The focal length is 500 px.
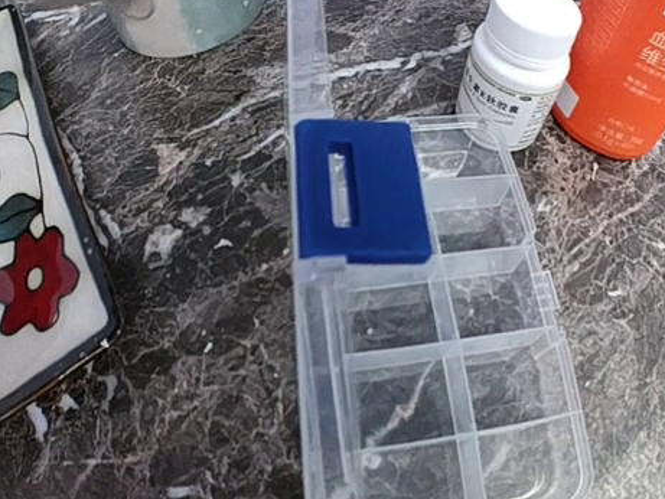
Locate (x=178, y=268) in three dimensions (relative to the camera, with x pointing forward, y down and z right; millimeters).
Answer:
(160, 6, -52)

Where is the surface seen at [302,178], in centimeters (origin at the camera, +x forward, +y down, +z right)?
(7.4, -1.1, -0.5)

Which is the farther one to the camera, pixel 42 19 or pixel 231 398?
pixel 42 19

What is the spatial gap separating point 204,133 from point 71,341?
0.09m

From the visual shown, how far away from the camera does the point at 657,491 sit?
0.409 ft

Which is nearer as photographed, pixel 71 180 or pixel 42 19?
pixel 71 180

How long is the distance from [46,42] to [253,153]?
144 mm

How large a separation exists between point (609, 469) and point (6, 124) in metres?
0.26

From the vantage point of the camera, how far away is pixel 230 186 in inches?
6.79

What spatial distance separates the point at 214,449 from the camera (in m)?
0.14

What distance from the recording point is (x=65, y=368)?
0.13m

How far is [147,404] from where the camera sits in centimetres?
14.2

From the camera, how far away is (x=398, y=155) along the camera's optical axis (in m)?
0.08

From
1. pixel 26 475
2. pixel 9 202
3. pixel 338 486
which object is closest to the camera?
pixel 338 486

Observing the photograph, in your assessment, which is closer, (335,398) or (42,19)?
(335,398)

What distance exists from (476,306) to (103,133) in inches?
6.22

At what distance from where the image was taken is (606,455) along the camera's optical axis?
13.1cm

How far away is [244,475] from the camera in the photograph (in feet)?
0.44

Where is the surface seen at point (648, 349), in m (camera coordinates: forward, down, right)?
(0.144, 0.033, 0.109)

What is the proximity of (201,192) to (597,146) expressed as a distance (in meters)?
0.15

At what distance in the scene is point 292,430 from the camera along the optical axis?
139mm

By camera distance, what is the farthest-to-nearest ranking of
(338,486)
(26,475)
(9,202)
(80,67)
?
(80,67) > (9,202) > (26,475) > (338,486)

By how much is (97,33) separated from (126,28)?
0.04 m
